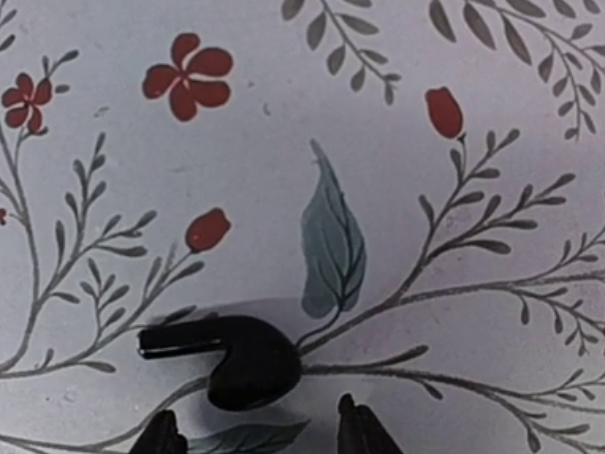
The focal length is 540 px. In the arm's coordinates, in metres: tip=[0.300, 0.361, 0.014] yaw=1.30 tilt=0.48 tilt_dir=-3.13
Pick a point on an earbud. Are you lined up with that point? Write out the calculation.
Earbud: pixel (257, 372)
Going straight down, the gripper lands at: (265, 417)
Gap right in the image ~ -0.001 m
Gap up in the image ~ 0.011 m
Image right, in the arm's axes = (cos(yaw), sin(yaw)) = (cos(1.30), sin(1.30)) = (0.267, 0.964)
Image up, in the arm's axes = (-sin(yaw), cos(yaw)) = (-0.964, 0.267)
Move = gap right * image right + gap up * image up = -0.001 * (0.267, 0.964) + 0.011 * (-0.964, 0.267) = (-0.011, 0.002) m
Target = tip + move = (0.300, 0.361) + (-0.011, 0.002) = (0.289, 0.363) m
Length of the move = sqrt((-0.011)**2 + 0.002**2) = 0.011 m
Lined up (within 0.02 m)? 0.011 < 0.02, so yes
